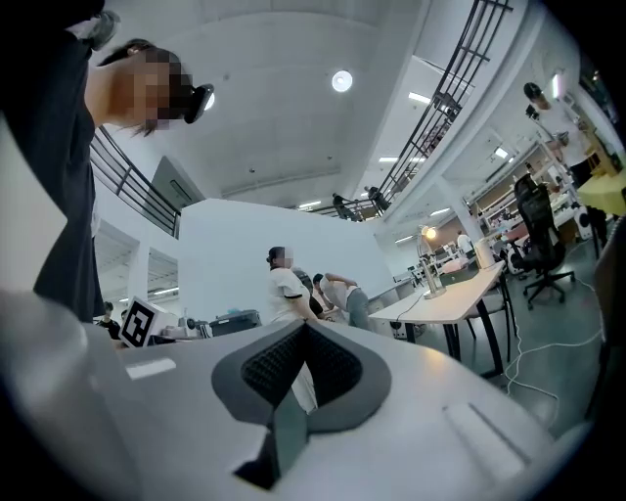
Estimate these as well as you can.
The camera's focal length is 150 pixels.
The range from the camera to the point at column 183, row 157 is 325.2 cm.
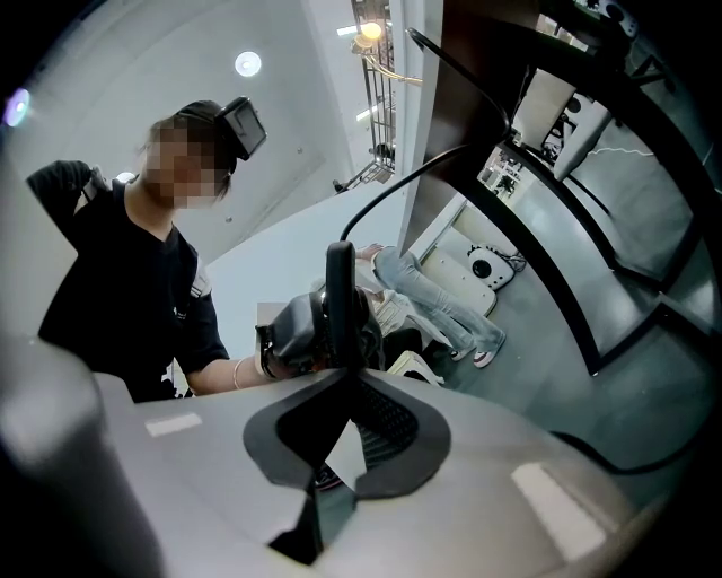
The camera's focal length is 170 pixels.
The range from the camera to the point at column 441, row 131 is 15.0 cm.
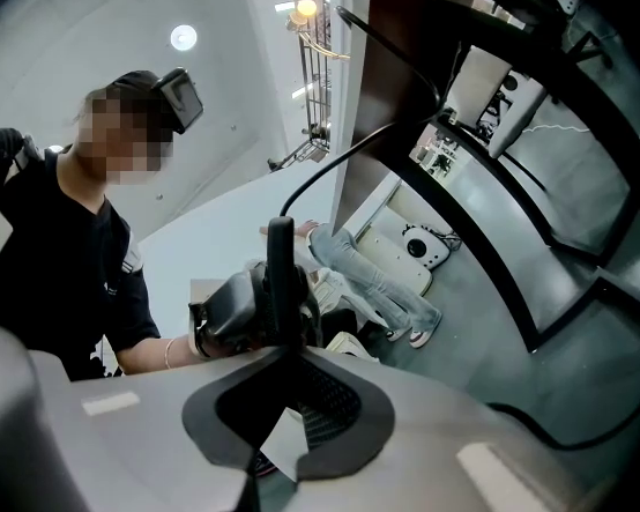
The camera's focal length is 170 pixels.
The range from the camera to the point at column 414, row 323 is 95.8 cm.
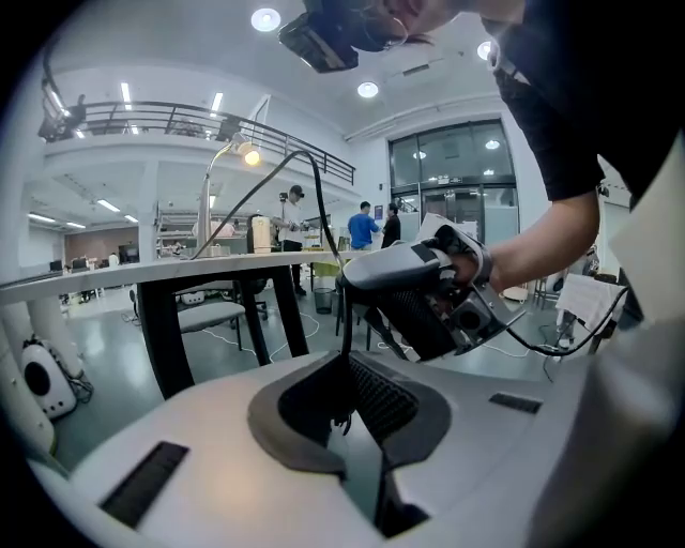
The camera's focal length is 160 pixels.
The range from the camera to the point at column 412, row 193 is 410.4 cm.
